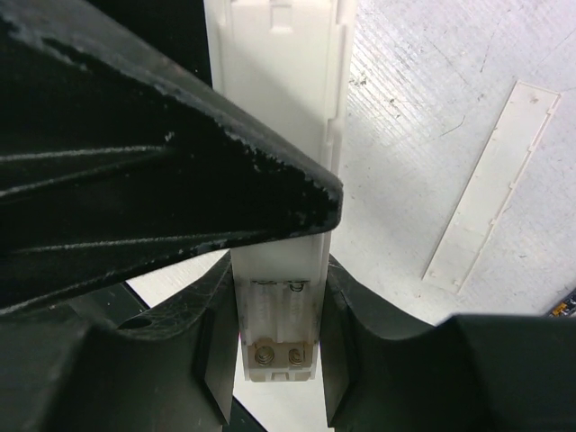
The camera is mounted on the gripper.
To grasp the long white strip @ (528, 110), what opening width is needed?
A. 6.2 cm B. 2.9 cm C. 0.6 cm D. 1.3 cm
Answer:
B
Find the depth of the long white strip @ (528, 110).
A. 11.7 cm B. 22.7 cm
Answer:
B
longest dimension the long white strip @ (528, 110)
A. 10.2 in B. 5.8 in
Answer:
B
